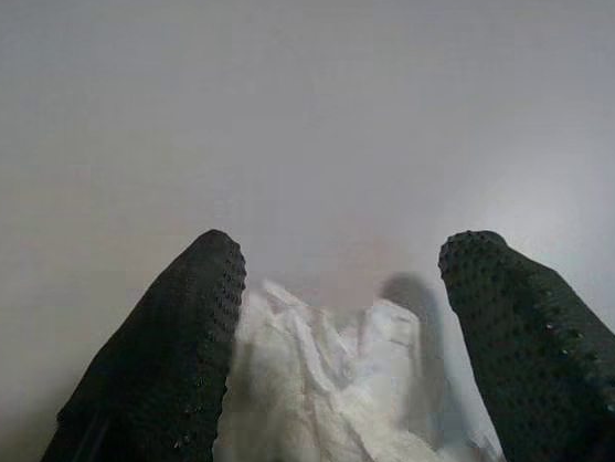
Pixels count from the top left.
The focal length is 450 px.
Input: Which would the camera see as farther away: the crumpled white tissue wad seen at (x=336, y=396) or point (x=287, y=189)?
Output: Point (x=287, y=189).
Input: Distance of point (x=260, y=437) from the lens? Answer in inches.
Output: Approximately 3.3 inches.
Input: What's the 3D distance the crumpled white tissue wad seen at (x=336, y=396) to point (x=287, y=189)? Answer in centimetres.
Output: Approximately 7.0 centimetres.
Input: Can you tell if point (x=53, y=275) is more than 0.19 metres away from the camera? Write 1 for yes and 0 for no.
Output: 0
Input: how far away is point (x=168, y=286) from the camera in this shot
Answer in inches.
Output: Approximately 2.9 inches.
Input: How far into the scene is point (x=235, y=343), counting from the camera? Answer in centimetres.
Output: Approximately 9.9 centimetres.
